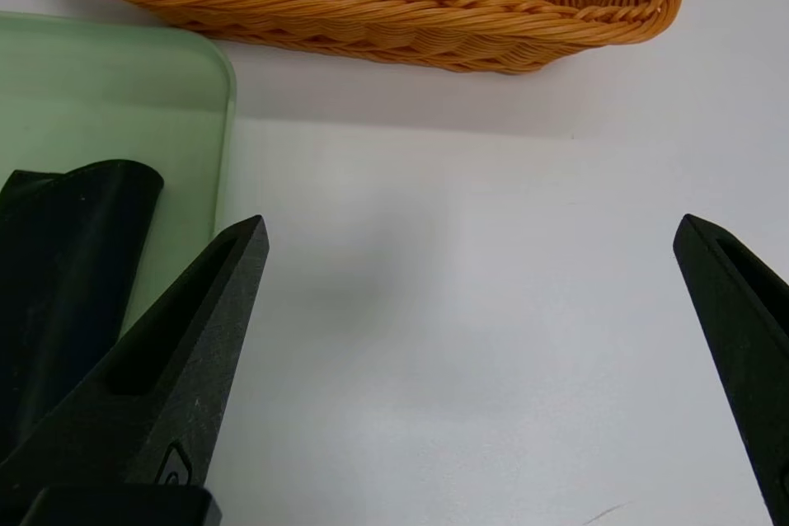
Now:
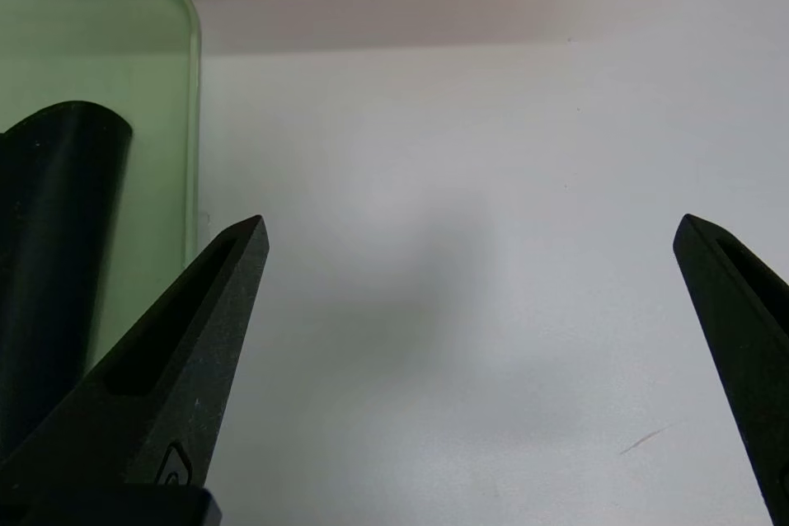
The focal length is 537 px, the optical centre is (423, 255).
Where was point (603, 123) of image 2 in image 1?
[596, 218]
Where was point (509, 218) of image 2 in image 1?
[504, 299]
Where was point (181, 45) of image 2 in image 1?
[217, 105]
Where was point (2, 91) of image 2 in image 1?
[43, 132]
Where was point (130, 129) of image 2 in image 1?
[162, 181]
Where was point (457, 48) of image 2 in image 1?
[471, 134]
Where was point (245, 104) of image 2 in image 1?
[271, 167]
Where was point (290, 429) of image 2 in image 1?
[286, 480]
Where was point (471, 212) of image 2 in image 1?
[470, 290]
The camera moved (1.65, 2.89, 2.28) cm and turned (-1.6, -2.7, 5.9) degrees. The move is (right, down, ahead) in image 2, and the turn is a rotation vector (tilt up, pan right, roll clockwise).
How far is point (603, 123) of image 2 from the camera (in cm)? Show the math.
Same point in image 1: (596, 218)
Lens distortion: small
Corrected for the turn = (596, 218) rotated by (1.6, 2.7, -5.9) degrees = (619, 183)
Disparity in y = 183 - 123 = 60 px
Pixels from centre = 183 - 255 = -72 px
Depth = (focal length × move down - pixels from centre × move ahead) / disparity = (537 × 2.89 - (-72) × 2.28) / 60 = (1551.93 - (-164.16)) / 60 = 1716.09 / 60 = 28.6 cm
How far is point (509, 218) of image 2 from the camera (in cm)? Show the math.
Same point in image 1: (504, 299)
Lens distortion: small
Corrected for the turn = (504, 299) rotated by (1.6, 2.7, -5.9) degrees = (533, 274)
Disparity in y = 274 - 218 = 56 px
Pixels from centre = 274 - 255 = 19 px
Depth = (focal length × move down - pixels from centre × move ahead) / disparity = (537 × 2.89 - 19 × 2.28) / 56 = (1551.93 - 43.32) / 56 = 1508.61 / 56 = 26.9 cm
